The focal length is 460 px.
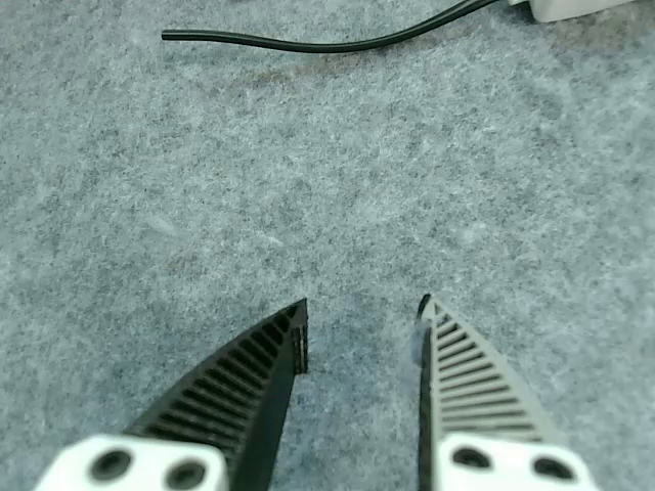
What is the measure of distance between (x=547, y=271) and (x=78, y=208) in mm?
173

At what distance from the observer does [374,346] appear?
0.15m

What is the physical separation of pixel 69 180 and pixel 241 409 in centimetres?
14.8

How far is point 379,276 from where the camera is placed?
0.15 m

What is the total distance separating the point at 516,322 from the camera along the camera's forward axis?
0.454ft

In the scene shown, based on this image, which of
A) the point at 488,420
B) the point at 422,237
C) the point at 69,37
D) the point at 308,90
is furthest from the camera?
the point at 69,37

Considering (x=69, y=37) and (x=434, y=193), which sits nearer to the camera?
(x=434, y=193)

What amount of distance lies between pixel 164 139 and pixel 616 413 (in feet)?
0.58

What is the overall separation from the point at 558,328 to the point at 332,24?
13.6 cm

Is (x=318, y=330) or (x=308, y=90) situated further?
(x=308, y=90)

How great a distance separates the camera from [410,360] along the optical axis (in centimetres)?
14.2

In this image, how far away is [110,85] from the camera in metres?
0.20

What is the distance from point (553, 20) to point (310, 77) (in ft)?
0.28

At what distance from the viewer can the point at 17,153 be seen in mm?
201

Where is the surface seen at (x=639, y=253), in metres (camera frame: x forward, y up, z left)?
(0.135, -0.002, -0.091)

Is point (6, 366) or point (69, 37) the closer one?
point (6, 366)

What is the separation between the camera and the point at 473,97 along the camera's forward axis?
0.16 meters

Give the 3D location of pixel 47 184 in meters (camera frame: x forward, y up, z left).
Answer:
(0.193, 0.025, 0.116)

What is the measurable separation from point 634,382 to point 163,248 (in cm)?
15.6

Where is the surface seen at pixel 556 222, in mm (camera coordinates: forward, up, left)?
(143, 7, -71)

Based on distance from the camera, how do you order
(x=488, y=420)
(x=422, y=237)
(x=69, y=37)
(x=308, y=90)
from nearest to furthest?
(x=488, y=420) < (x=422, y=237) < (x=308, y=90) < (x=69, y=37)

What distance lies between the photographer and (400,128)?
0.533 ft

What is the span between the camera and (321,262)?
157mm
